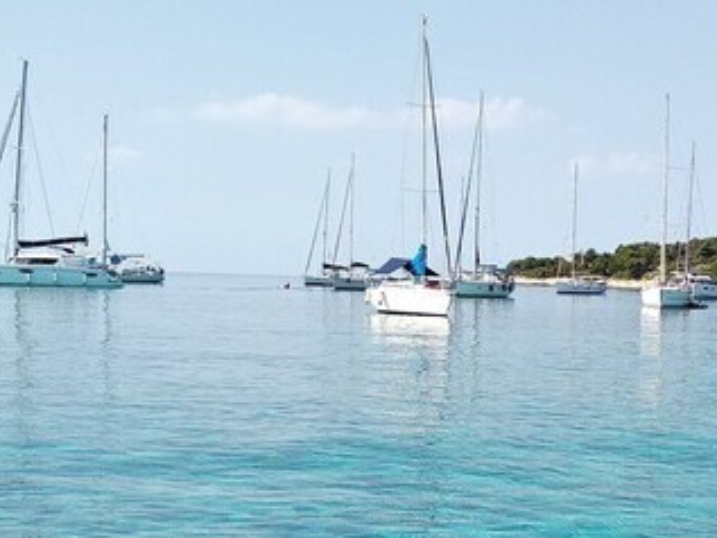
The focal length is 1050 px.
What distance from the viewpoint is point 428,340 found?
5082 centimetres

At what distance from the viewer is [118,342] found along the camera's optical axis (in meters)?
47.6

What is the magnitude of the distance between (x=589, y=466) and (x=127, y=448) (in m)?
8.24

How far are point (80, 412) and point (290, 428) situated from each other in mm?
5040

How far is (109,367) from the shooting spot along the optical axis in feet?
118

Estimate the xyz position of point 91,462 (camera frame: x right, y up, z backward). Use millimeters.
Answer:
(-4316, -3239, -18179)

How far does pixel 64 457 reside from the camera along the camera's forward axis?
18.6 metres

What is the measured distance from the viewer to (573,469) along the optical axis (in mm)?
17383

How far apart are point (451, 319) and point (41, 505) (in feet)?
185

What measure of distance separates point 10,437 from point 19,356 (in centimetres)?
1940

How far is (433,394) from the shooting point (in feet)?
94.6

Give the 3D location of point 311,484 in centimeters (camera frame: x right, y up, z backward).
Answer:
(-73, -335, -1641)

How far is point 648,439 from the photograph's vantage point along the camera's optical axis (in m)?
20.7

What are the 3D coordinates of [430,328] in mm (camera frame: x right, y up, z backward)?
(4099, -3401, -59746)

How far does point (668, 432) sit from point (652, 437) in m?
0.83

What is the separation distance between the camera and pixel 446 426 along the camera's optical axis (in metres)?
22.8

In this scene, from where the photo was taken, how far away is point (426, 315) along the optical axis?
65.7 metres
